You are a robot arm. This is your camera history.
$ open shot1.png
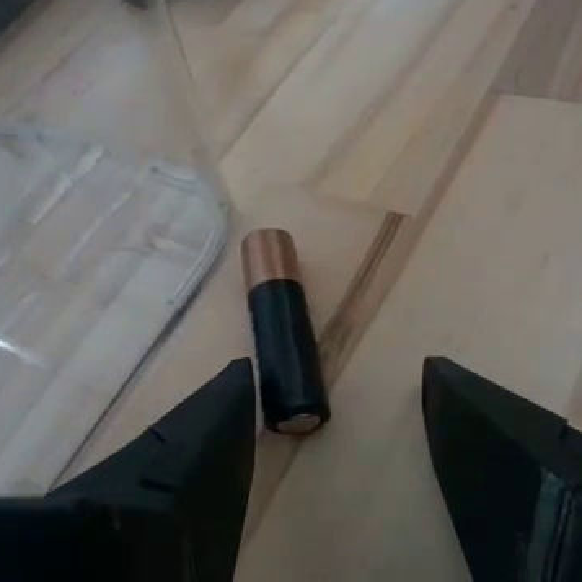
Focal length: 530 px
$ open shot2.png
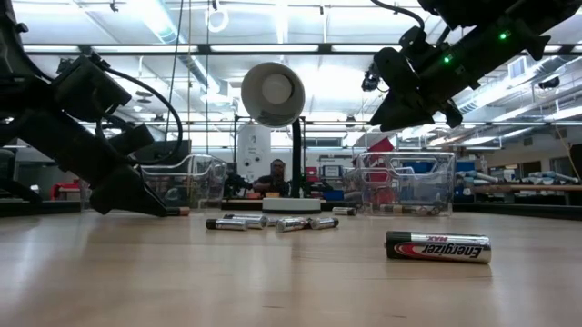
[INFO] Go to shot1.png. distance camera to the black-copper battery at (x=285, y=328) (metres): 0.117
